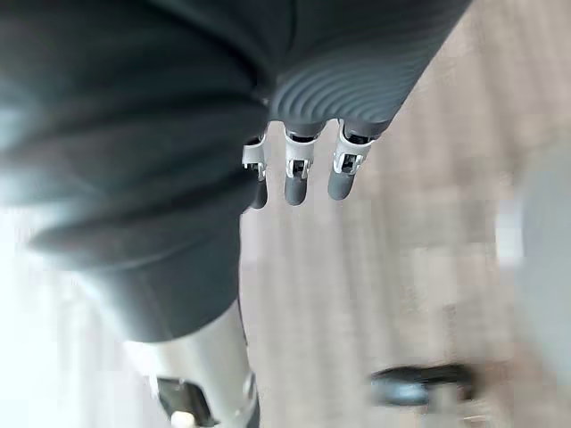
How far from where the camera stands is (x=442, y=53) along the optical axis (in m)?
0.589

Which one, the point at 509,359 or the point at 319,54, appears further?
the point at 509,359

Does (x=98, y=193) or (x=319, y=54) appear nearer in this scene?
(x=98, y=193)

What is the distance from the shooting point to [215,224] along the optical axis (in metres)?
0.061

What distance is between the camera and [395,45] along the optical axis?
0.068 metres

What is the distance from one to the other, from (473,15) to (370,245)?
0.544m

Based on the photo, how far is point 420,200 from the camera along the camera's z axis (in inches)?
22.92

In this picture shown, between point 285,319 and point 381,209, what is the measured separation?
0.361 m

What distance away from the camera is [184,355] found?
68mm

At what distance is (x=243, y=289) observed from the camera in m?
0.753

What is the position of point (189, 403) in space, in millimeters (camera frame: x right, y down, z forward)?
(-26, 51, 77)

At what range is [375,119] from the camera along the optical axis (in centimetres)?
10.3

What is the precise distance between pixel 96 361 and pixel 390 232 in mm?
1131

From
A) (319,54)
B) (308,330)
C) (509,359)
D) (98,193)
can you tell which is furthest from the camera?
(308,330)

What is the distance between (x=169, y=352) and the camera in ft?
0.219

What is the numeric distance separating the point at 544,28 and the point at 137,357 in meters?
0.839

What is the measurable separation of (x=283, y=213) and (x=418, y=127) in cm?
37.2

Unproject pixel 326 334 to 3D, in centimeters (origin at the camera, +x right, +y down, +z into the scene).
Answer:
(11.2, 26.3, 64.4)

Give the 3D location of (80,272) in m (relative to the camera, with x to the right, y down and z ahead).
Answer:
(-0.039, 0.009, 0.053)

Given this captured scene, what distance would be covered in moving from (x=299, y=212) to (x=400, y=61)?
0.624 meters

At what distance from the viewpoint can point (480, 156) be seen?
0.545m

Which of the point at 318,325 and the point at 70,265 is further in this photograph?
the point at 318,325

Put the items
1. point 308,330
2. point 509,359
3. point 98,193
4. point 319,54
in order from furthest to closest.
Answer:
point 308,330 → point 509,359 → point 319,54 → point 98,193
